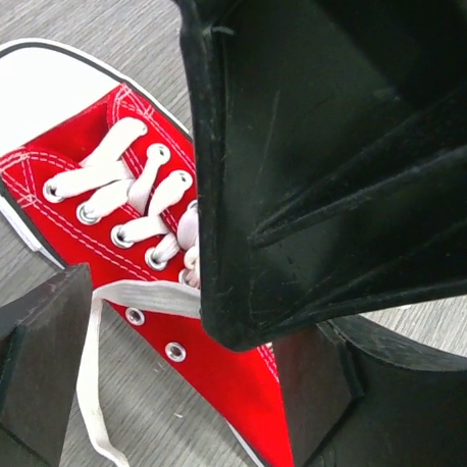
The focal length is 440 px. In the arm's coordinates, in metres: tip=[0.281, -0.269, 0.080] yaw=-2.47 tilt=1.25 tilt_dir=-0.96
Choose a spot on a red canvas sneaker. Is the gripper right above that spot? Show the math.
Red canvas sneaker: pixel (85, 151)
Where the gripper would land: (175, 277)
Error right in the picture ~ -0.035 m
Error up in the picture ~ 0.059 m
Picture right, in the arm's axes = (cos(yaw), sin(yaw)) = (cos(-2.47), sin(-2.47)) = (-0.783, -0.622)
Picture up, in the arm's axes = (-sin(yaw), cos(yaw)) = (0.622, -0.783)
Move = error right * picture right + error up * picture up = -0.035 * (-0.783, -0.622) + 0.059 * (0.622, -0.783) = (0.064, -0.024) m
Target = tip + move = (0.281, -0.269) + (0.064, -0.024) = (0.345, -0.293) m
Distance to move = sqrt(0.064**2 + (-0.024)**2) = 0.068 m
Lined up (within 0.02 m)? 0.068 >= 0.02, so no
